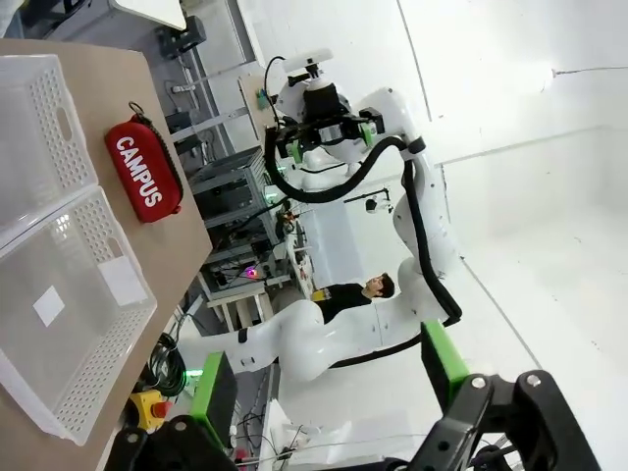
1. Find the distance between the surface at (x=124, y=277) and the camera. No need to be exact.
19 in
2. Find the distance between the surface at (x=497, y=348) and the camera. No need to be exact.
103 in
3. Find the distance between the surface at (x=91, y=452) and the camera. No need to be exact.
14 in
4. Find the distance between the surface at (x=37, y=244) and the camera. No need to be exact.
16 in
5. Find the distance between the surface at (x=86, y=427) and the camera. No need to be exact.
12 in
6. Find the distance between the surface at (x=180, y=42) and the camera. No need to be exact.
112 in
